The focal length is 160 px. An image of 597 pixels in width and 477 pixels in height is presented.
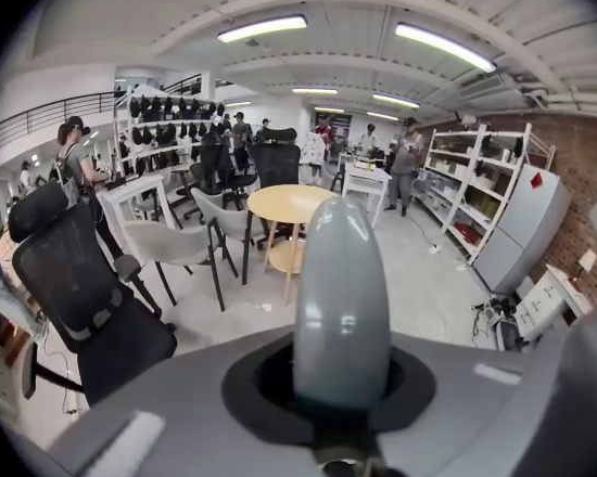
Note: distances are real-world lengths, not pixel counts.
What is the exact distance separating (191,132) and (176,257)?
8.788 feet

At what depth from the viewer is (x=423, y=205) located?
3.40m

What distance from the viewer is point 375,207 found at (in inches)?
113.60

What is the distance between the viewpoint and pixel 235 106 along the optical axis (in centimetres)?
500.0

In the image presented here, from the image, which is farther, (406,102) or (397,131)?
(397,131)

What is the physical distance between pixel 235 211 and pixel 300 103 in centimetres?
562.2

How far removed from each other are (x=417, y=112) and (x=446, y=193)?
3922 mm

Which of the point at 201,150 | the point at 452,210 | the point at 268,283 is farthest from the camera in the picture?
the point at 452,210

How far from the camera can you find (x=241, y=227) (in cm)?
105.8

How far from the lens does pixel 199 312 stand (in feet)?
3.41

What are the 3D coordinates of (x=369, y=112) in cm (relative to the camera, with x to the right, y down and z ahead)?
(246.4, -467.2, 477.9)

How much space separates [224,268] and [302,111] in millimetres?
5754

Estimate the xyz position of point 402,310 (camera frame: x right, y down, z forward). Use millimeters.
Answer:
(816, 581, 1083)

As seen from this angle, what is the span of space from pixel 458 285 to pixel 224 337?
7.357 ft

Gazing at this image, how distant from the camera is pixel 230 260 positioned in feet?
3.96

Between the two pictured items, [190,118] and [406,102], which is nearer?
[190,118]

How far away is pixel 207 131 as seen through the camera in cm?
259.9

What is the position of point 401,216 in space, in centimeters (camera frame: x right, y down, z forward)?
(190.7, -43.2, 269.9)

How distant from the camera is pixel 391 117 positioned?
4.57 metres

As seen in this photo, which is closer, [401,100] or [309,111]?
[401,100]

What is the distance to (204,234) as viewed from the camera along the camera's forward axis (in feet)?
2.75

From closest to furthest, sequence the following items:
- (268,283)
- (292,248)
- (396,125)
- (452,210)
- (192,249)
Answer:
(192,249)
(292,248)
(268,283)
(452,210)
(396,125)

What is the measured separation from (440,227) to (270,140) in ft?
10.51
